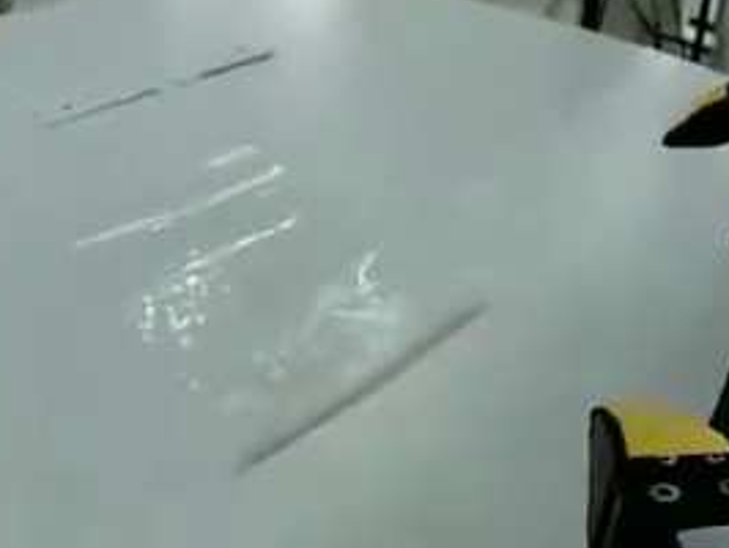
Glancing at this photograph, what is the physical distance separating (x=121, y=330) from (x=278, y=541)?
0.500 feet

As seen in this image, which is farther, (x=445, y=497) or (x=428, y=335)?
(x=428, y=335)

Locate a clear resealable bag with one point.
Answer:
(258,291)

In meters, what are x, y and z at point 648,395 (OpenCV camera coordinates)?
(0.155, 0.071, 0.285)

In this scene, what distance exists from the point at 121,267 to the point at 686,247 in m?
0.395

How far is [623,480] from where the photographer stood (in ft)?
0.278

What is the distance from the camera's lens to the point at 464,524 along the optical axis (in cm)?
23.2

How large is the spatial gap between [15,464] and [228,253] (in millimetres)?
189

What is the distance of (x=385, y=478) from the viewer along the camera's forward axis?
0.249 meters

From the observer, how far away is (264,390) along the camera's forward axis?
28.2 centimetres

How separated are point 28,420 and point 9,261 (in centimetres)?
14.2

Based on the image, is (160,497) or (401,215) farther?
(401,215)

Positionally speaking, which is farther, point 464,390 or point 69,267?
point 69,267

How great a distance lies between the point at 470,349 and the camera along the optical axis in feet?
1.025

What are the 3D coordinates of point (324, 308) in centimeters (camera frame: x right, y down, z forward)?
(-2.2, 1.9, 33.1)

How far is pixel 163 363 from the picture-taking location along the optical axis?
0.951 feet

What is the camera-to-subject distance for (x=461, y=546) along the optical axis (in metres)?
0.224

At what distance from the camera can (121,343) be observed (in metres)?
0.296
